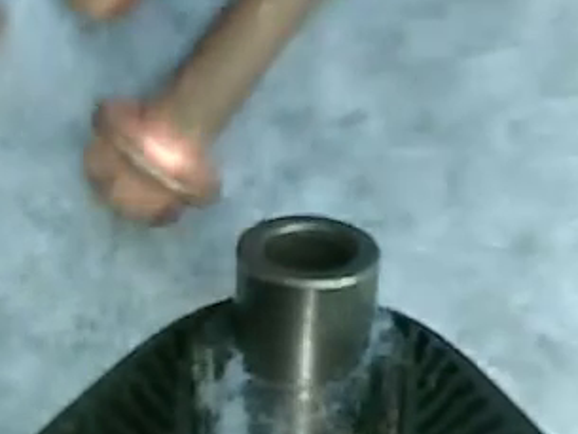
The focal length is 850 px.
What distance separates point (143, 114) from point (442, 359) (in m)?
0.05

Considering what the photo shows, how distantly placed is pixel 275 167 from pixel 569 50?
46 mm

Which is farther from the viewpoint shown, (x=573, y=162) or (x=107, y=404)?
(x=573, y=162)

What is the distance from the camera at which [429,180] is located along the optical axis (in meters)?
0.13

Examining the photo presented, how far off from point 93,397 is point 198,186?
0.103ft

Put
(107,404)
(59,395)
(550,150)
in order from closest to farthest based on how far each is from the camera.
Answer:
(107,404) < (550,150) < (59,395)

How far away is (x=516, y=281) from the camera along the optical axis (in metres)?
0.14

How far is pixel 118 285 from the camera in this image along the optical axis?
138 mm

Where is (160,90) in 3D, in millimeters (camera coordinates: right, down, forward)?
(-18, -18, 122)

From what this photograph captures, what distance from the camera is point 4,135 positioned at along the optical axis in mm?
128

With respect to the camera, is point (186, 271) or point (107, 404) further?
point (186, 271)

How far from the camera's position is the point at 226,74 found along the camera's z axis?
0.12m

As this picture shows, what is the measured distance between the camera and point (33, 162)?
13.0 centimetres

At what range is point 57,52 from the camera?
0.12 meters

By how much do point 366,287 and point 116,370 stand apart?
0.03m

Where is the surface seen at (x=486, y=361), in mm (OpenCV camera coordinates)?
(33, 24, 141)

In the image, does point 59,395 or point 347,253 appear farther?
point 59,395

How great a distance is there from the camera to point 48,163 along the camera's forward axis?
0.427 feet

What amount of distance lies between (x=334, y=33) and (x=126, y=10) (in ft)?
0.09

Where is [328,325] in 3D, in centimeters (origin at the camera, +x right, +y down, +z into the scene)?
(0.5, 1.3, 10.4)

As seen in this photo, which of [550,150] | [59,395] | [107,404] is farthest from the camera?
[59,395]

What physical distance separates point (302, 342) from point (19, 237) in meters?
0.05

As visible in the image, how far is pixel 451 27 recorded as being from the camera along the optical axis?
0.12m
